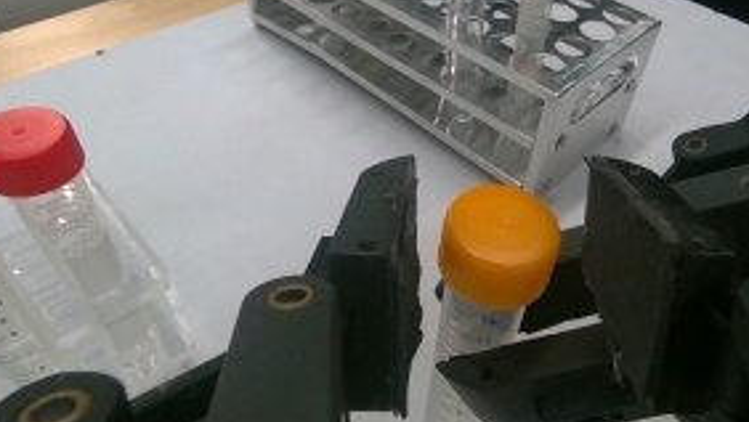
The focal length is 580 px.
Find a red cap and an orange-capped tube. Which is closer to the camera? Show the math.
Red cap: pixel (22, 144), depth ≈ 12.9 cm
Orange-capped tube: pixel (500, 242), depth ≈ 9.5 cm
Depths: 9.5 < 12.9
Closer to the camera: orange-capped tube
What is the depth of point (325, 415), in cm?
5.5
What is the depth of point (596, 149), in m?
0.339
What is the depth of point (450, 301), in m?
0.108
